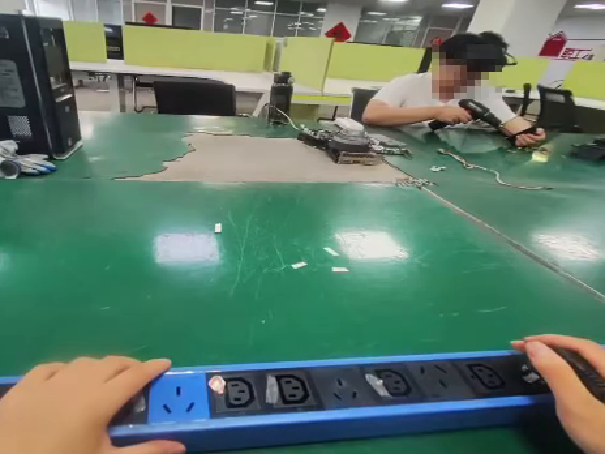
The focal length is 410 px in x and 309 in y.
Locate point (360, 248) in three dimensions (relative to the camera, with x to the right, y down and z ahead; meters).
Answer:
(0.083, 0.042, 0.655)

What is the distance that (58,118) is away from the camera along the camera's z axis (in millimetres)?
820

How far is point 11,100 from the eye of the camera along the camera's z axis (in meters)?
0.78

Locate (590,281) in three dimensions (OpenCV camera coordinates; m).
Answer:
(0.416, 0.105, 0.687)

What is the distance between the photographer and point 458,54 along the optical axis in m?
1.68

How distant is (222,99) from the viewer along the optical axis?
2000 mm

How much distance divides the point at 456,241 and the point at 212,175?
516 mm

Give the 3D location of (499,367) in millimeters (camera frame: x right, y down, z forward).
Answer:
(166, 162, 393)

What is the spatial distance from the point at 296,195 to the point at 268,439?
2.007ft

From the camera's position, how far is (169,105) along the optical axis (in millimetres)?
1921

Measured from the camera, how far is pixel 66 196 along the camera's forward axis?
69.2 centimetres

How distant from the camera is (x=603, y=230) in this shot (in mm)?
917

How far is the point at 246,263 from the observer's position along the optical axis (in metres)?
0.56

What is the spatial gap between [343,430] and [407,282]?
0.30 metres

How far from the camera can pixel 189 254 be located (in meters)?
0.56
